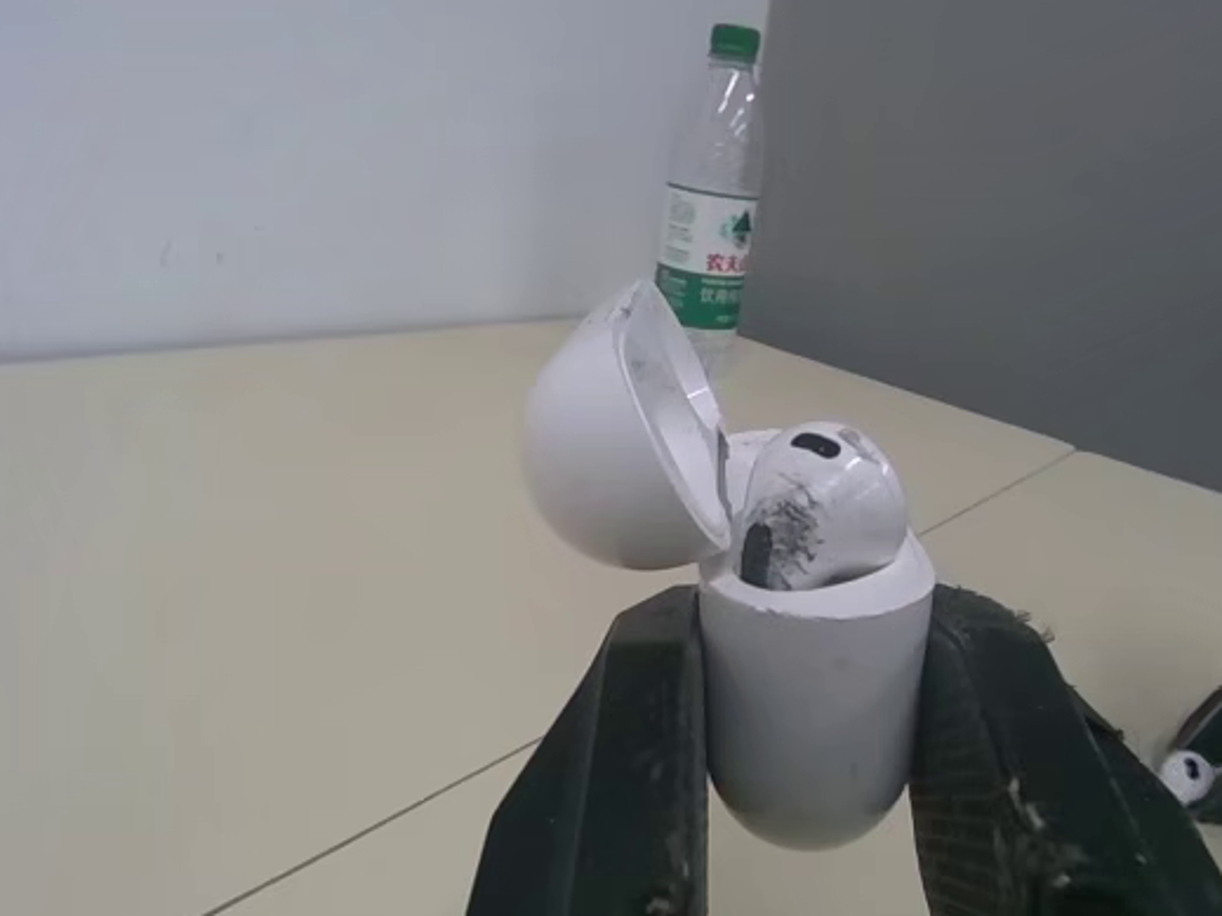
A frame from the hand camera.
Does the earbud seen at (822, 519) lie within pixel columns 0 to width / 2? Return JSON.
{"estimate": "no"}
Is a leftward move in the image the correct choice for getting from the lid to the earbud seen at (822, 519)? Return JSON.
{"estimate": "no"}
